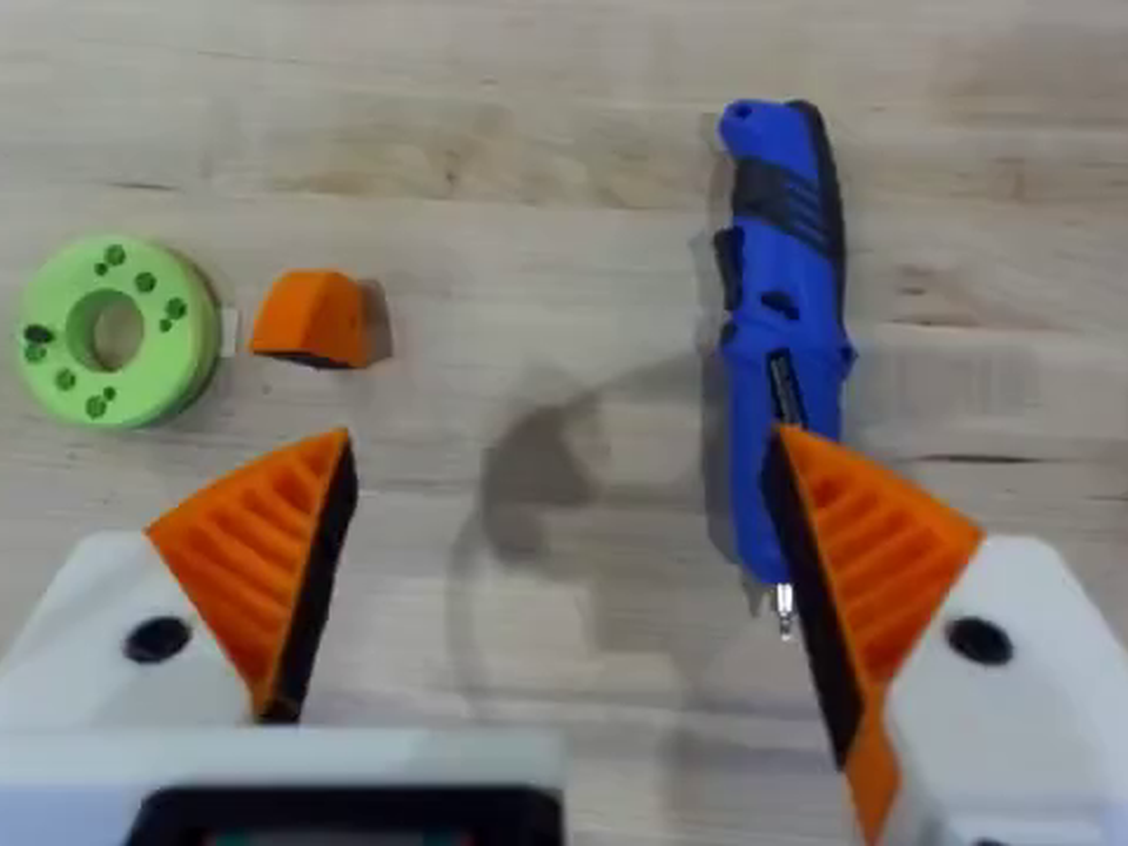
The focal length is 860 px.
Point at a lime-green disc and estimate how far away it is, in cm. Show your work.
Location: (109, 269)
Opposite edges: (17, 331), (219, 331)
Size in pixels = 219 - 17 = 202 px
Physical size ≈ 8.9 cm
Depth = focal length * physical size / size in pixels = 860 * 8.9 / 202 = 37.9 cm
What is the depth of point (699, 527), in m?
0.391
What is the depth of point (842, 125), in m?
0.393
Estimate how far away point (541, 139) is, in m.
0.401
